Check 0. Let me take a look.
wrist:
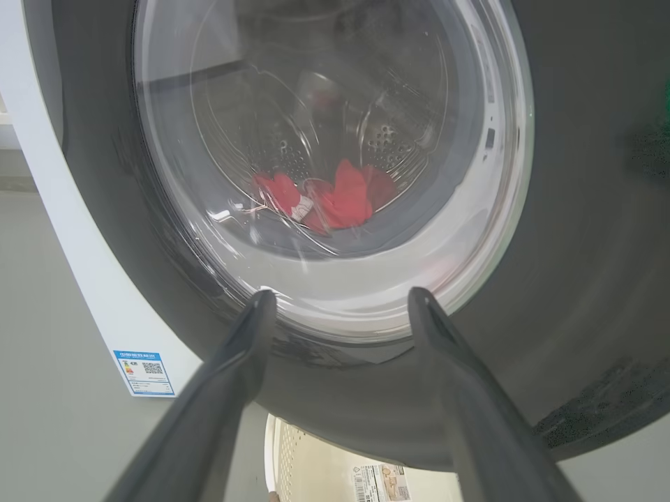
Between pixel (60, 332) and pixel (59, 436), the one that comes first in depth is pixel (59, 436).
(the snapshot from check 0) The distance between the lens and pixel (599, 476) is 19.6 inches.
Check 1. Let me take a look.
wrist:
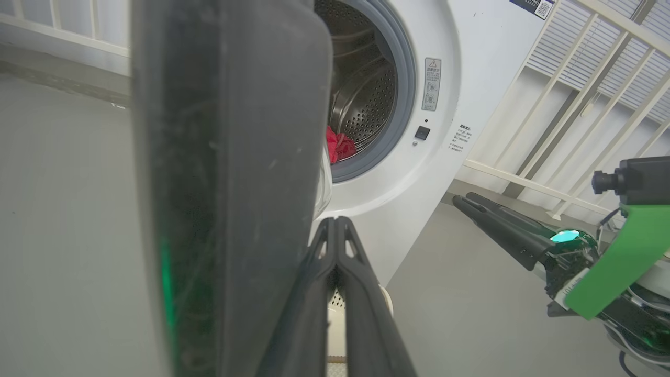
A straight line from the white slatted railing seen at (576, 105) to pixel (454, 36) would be 52.1 inches long.
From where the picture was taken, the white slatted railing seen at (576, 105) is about 47.5 inches away.
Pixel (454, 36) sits 14.5 inches from the camera.
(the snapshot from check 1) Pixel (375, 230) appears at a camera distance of 21.3 inches.
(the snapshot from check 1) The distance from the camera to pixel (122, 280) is 20.7 inches.
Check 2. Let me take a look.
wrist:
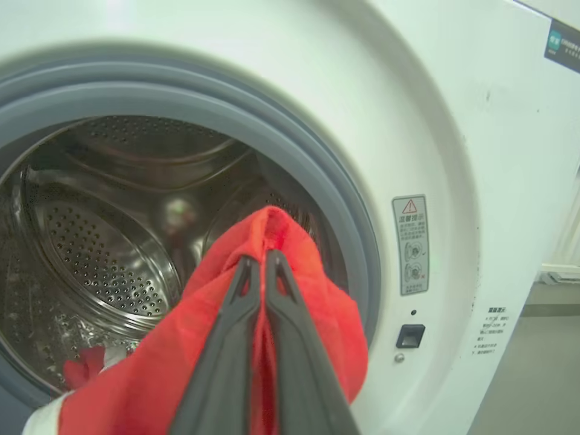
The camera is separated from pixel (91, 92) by 5.0 inches.
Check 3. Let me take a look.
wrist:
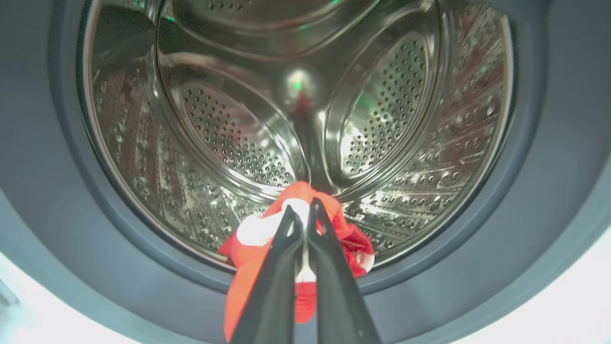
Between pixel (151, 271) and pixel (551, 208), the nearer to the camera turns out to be pixel (551, 208).
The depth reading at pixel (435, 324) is 6.5 inches.
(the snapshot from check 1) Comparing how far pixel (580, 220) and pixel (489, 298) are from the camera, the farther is pixel (580, 220).
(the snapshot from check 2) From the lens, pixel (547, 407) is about 32.8 inches away.
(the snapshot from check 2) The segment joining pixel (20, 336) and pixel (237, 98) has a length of 11.7 inches.
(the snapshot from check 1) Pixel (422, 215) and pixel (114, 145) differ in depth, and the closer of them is pixel (422, 215).
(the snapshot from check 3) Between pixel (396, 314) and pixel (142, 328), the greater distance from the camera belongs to pixel (396, 314).
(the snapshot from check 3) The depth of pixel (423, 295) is 7.3 inches.
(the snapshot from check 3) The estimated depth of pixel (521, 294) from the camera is 5.1 inches.
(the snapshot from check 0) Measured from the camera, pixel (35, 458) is 19.0 inches away.
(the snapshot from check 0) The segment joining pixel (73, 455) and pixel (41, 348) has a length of 10.1 inches.
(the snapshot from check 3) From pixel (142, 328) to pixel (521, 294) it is 9.6 inches.
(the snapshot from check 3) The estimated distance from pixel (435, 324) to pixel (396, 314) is 1.3 inches.
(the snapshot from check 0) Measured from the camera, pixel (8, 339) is 25.5 inches away.
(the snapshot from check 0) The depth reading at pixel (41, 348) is 25.1 inches.
